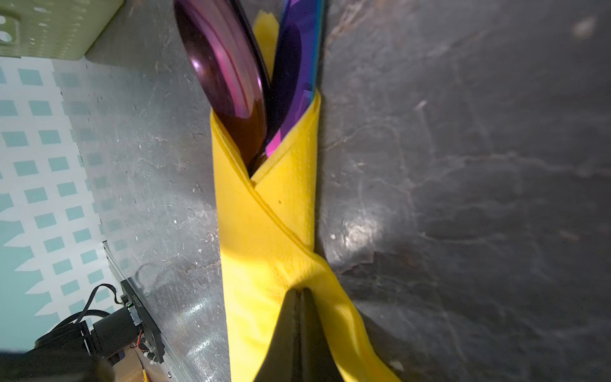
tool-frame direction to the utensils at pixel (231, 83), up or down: Up.
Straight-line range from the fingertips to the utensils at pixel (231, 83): 8.7 centimeters.
